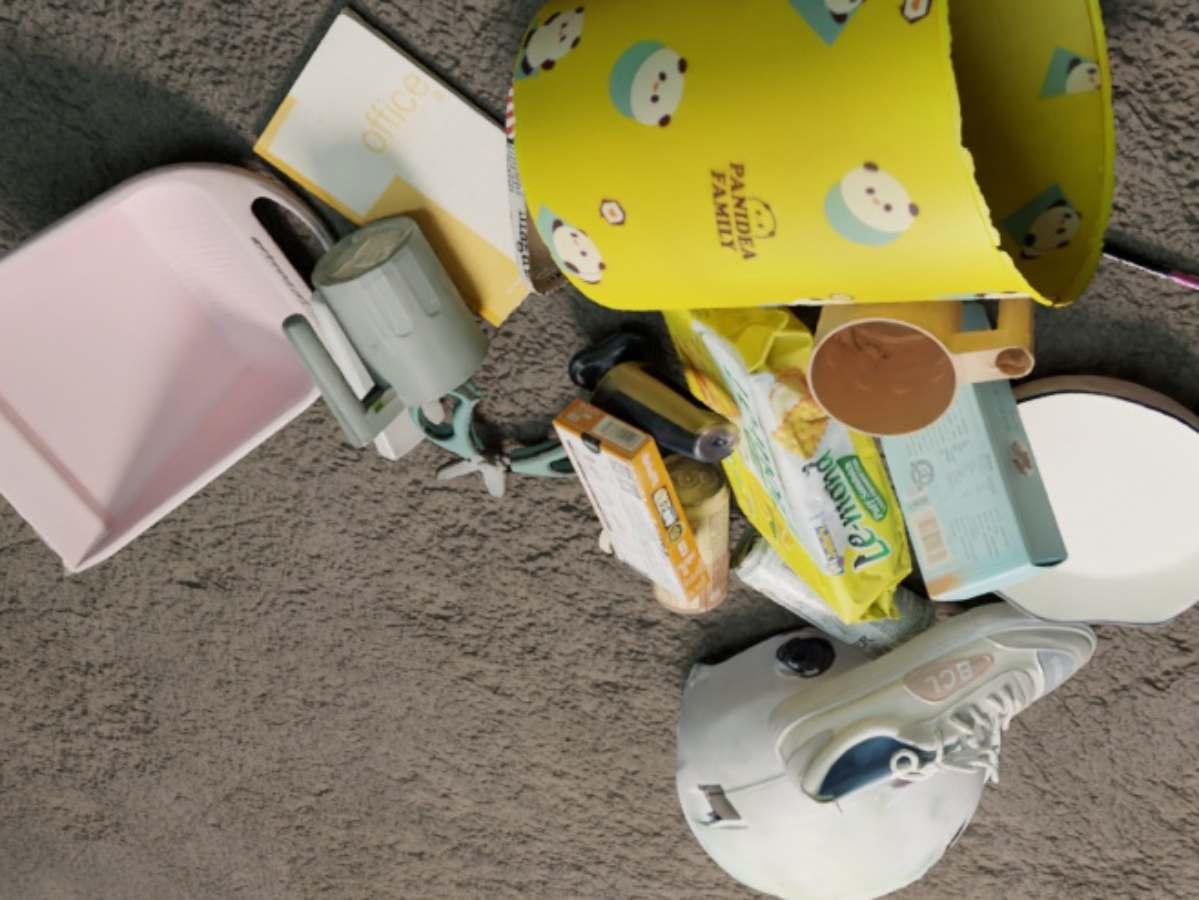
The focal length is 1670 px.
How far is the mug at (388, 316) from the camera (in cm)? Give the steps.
Opposite edges: (334, 246), (439, 422)
Actual size across the line of sight ≈ 13.7 cm
Size in the image = sqrt((439 - 334)^2 + (422 - 246)^2) = 205 px
Depth = focal length * actual size / size in the image = 1670 * 13.7 / 205 = 111.6 cm
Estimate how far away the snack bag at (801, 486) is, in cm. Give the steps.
Opposite edges: (733, 309), (871, 620)
Actual size across the line of sight ≈ 21.7 cm
Size in the image = sqrt((871 - 733)^2 + (620 - 309)^2) = 340 px
Depth = focal length * actual size / size in the image = 1670 * 21.7 / 340 = 106.6 cm
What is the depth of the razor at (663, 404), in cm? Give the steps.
Opposite edges: (599, 339), (718, 464)
Actual size across the line of sight ≈ 11.3 cm
Size in the image = sqrt((718 - 599)^2 + (464 - 339)^2) = 173 px
Depth = focal length * actual size / size in the image = 1670 * 11.3 / 173 = 109.1 cm
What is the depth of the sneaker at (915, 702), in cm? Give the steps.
Opposite edges: (785, 776), (1096, 640)
Actual size across the line of sight ≈ 23.7 cm
Size in the image = sqrt((1096 - 785)^2 + (776 - 640)^2) = 339 px
Depth = focal length * actual size / size in the image = 1670 * 23.7 / 339 = 116.8 cm
